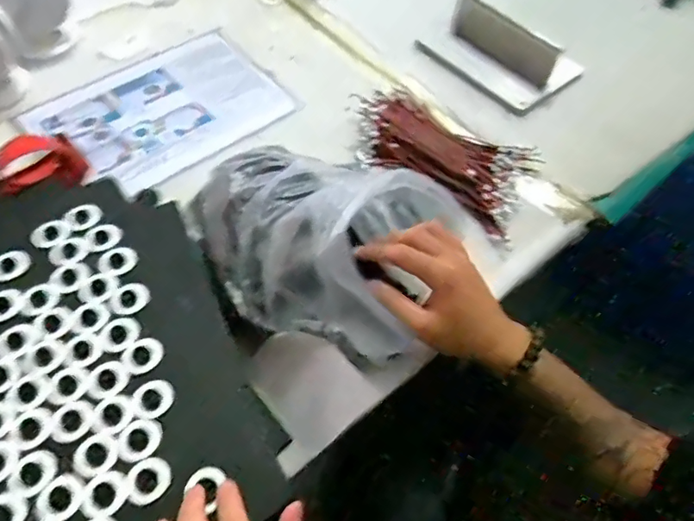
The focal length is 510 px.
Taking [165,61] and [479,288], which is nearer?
[479,288]

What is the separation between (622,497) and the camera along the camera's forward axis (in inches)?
17.62

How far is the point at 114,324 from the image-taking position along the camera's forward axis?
422 mm

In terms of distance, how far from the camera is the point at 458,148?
0.620 meters

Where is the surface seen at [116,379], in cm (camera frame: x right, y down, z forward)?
(-18.0, 9.3, 39.8)

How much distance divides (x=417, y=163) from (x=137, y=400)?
1.317 feet

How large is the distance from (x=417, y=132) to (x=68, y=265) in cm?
41.1

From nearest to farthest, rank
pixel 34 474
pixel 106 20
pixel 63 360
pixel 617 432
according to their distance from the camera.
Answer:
pixel 34 474 → pixel 63 360 → pixel 617 432 → pixel 106 20

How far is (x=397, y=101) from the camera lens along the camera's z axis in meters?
0.673

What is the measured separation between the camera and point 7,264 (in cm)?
45.2

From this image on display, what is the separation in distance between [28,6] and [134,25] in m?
0.145

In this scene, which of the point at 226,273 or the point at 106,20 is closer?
the point at 226,273

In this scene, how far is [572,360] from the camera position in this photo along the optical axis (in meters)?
0.688

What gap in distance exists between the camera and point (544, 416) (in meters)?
0.463

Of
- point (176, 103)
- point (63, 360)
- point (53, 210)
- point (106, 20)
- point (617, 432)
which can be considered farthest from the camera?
point (106, 20)

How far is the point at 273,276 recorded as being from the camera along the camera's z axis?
0.430 meters

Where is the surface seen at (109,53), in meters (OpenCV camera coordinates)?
(-0.353, -0.308, 0.754)

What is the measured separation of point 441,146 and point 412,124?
4.7 cm

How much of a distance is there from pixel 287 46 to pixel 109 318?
1.708 ft

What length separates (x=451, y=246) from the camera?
45.5 centimetres

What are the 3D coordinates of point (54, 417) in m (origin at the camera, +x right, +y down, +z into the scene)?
(-0.218, 0.117, 0.379)

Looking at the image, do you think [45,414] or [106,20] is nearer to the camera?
[45,414]

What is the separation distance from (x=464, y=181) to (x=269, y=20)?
441 millimetres
